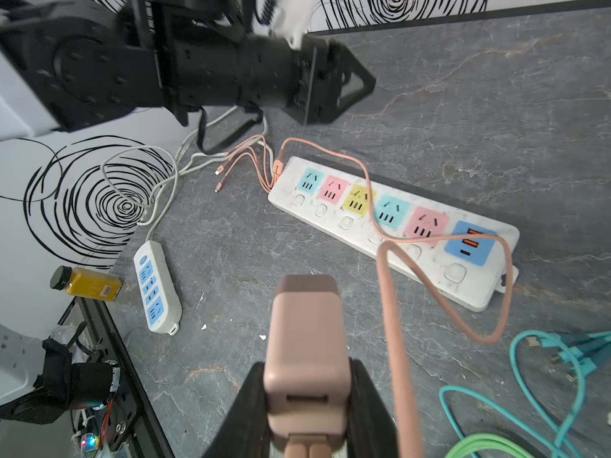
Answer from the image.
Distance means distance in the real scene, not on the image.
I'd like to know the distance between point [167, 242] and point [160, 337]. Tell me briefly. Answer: Roughly 7.1 inches.
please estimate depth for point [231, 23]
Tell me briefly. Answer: It's about 7.9 inches away.
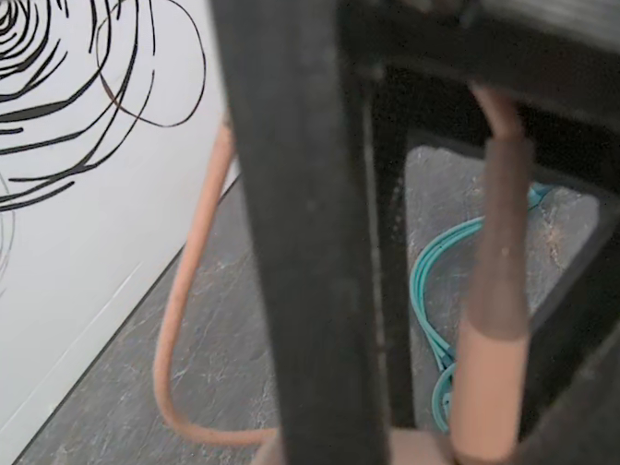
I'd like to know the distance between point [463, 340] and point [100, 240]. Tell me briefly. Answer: Roughly 23.1 inches.
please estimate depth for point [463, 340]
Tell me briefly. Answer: It's about 2.8 inches away.
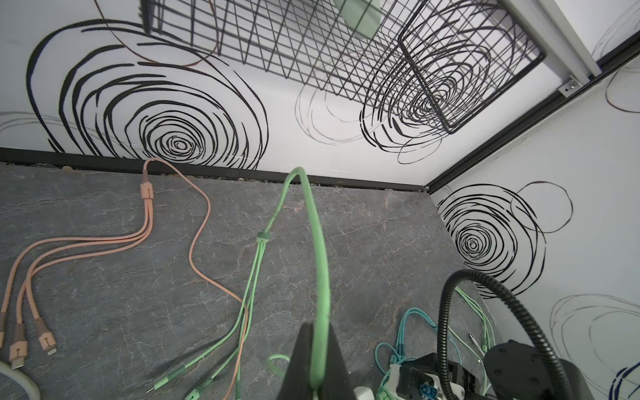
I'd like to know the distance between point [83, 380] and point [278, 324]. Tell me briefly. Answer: Roughly 8.7 inches.
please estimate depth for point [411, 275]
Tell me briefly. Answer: It's about 21.4 inches away.
